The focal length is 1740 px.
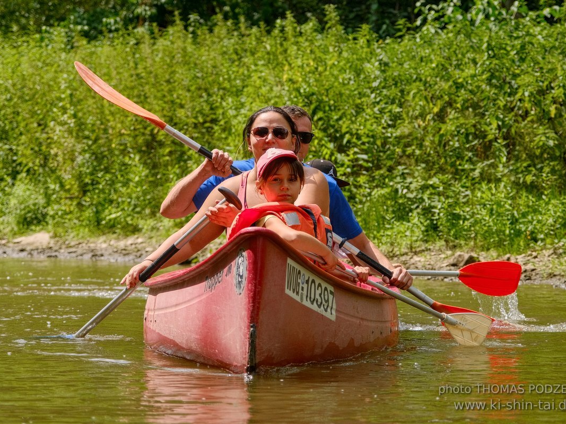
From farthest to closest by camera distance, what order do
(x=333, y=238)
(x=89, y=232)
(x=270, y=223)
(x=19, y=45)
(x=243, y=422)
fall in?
1. (x=19, y=45)
2. (x=89, y=232)
3. (x=333, y=238)
4. (x=270, y=223)
5. (x=243, y=422)

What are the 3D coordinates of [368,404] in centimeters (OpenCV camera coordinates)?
(34, 77, 696)

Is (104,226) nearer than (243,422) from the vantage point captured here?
No

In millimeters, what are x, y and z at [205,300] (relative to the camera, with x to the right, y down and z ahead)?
(-375, 431, 8417)

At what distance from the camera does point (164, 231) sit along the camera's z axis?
23936mm

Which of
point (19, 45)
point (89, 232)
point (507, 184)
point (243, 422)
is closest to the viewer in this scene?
point (243, 422)

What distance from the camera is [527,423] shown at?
21.0 feet

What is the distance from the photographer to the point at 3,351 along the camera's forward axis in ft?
31.1

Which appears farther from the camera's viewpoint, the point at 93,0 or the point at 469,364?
the point at 93,0

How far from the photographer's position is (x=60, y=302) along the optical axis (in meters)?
14.4

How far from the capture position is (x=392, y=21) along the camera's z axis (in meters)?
31.6

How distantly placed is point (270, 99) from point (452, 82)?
2.79 meters

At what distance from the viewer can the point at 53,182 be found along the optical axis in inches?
1107

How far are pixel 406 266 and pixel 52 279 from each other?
3.73 metres

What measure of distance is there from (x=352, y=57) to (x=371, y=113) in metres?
1.28

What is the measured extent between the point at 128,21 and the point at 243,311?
91.0 feet

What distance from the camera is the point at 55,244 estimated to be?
25528 mm

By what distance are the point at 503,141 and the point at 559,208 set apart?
5.46ft

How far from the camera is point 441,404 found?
6.99 metres

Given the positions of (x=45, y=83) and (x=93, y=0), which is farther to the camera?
(x=93, y=0)

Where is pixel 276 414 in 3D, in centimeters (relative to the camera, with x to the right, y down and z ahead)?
(-2, 76, 654)

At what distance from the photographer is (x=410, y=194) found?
20.1 metres

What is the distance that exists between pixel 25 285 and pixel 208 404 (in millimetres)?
9841
